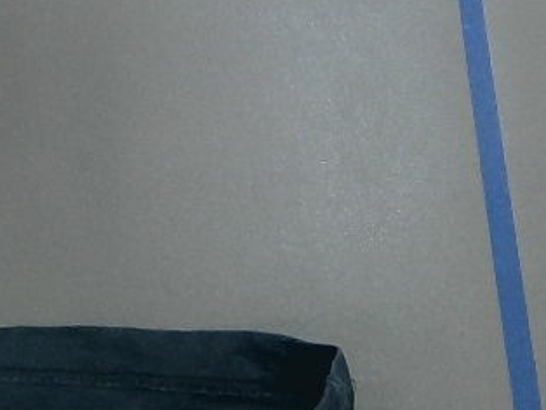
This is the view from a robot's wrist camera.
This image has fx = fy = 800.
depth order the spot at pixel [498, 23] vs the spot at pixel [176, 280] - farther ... The spot at pixel [498, 23]
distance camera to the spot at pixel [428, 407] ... 28.2 centimetres
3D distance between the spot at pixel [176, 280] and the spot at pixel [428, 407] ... 10.1 centimetres
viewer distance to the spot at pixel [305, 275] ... 29.9 centimetres
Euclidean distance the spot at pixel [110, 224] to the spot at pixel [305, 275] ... 7.6 centimetres
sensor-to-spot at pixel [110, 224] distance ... 30.3 centimetres
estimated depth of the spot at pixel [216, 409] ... 27.5 centimetres
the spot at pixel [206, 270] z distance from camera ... 29.8 centimetres
